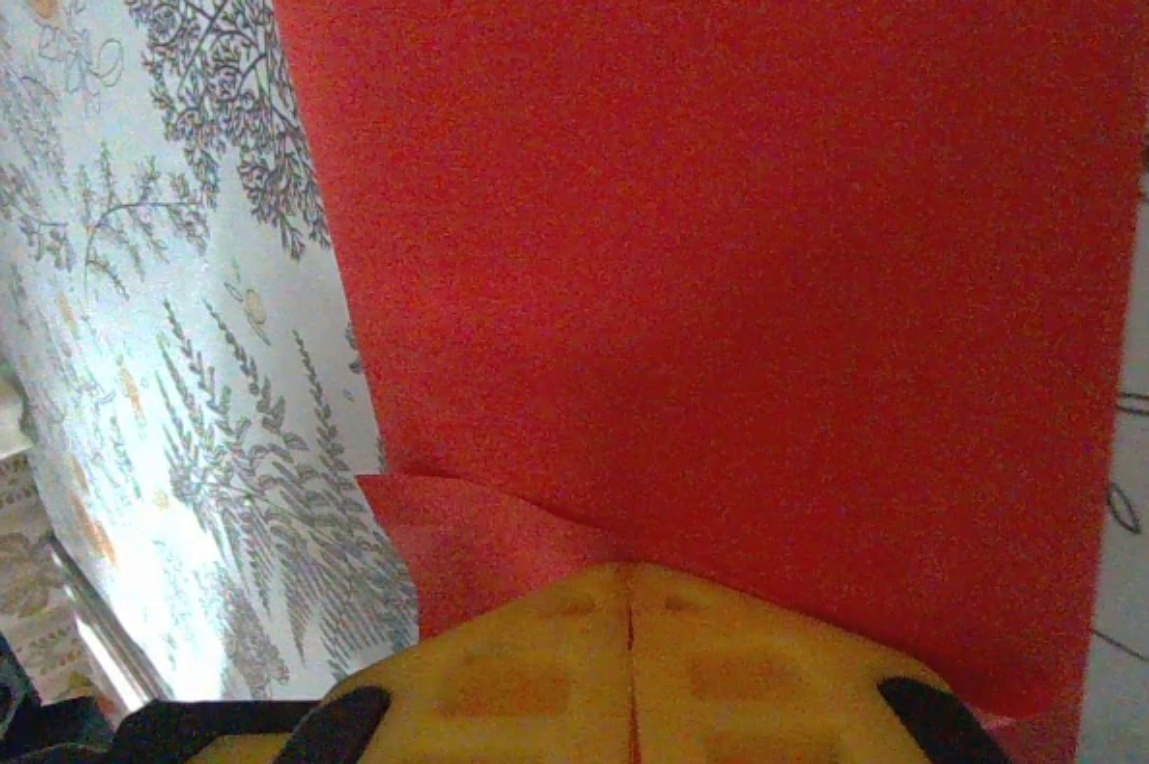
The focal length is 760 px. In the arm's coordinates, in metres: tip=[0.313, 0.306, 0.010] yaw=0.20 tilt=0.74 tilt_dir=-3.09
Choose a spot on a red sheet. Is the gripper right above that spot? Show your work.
Red sheet: pixel (727, 163)
Where the gripper would land: (637, 595)
Offset right in the picture ≈ 0.012 m
Offset up in the picture ≈ 0.055 m
Picture right, in the arm's axes = (cos(yaw), sin(yaw)) = (cos(0.20), sin(0.20)) = (0.980, 0.199)
Picture up, in the arm's axes = (-sin(yaw), cos(yaw)) = (-0.199, 0.980)
Move = offset right × picture right + offset up × picture up = 0.012 × (0.980, 0.199) + 0.055 × (-0.199, 0.980) = (0.001, 0.056) m
Target = tip + move = (0.313, 0.306) + (0.001, 0.056) = (0.314, 0.362) m
Distance to move = √(0.001² + 0.056²) = 0.056 m
Lined up (within 0.02 m)? 0.056 ≥ 0.02, so no
